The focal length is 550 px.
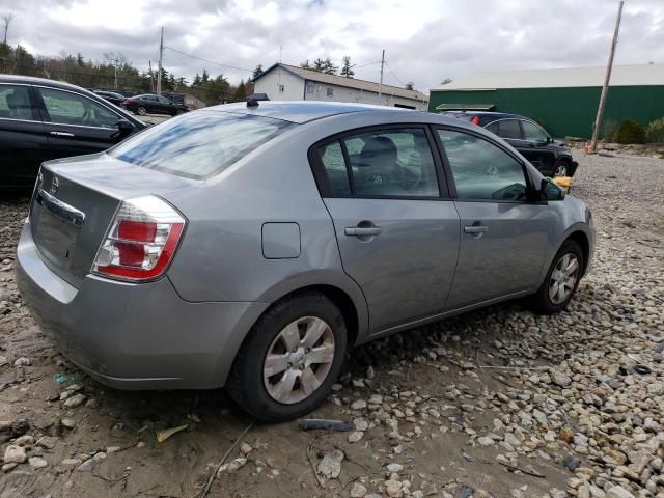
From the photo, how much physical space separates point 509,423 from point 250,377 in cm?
150

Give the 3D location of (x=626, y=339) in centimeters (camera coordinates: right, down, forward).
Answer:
(233, 72, 433)

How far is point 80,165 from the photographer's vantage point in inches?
113

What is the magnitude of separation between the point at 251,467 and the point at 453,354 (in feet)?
5.92

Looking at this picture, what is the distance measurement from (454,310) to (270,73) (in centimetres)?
5702

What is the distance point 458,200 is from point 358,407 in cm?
139

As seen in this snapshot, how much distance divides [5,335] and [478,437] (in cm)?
289

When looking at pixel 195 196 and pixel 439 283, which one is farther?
pixel 439 283

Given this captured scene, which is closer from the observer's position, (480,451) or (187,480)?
(187,480)

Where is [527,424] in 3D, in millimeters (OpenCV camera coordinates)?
(1084, 975, 3031)

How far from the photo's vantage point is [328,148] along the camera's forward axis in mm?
2830

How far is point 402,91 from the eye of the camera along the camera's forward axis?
65.4 meters

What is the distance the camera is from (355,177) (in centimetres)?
291

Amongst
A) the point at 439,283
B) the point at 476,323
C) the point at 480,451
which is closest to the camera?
the point at 480,451

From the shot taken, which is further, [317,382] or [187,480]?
[317,382]

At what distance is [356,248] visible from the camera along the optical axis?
277 centimetres

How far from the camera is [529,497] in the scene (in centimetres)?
244

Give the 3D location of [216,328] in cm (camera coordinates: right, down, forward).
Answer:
(-50, 34, 235)

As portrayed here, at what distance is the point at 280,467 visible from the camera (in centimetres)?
246

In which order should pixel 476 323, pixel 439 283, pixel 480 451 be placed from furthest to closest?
1. pixel 476 323
2. pixel 439 283
3. pixel 480 451

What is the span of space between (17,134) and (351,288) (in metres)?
5.37

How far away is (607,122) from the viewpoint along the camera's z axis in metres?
35.5

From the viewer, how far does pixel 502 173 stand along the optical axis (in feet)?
12.6
